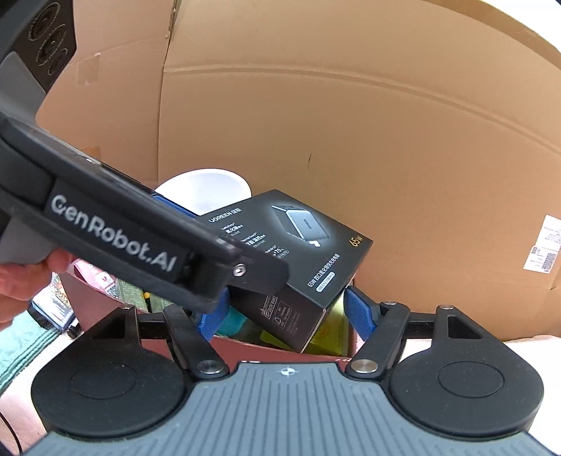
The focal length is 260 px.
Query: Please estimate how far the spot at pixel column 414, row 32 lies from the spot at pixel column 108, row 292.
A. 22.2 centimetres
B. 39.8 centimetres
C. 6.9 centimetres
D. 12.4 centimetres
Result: B
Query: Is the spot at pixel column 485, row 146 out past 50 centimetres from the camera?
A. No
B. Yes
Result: A
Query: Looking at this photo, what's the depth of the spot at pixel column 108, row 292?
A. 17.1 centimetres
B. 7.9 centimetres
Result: A
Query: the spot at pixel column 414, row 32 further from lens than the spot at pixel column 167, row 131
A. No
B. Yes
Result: A
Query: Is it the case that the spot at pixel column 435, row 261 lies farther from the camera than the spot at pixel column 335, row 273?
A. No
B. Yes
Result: B
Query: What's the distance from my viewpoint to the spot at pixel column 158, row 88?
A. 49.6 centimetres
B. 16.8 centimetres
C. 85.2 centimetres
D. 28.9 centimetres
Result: D
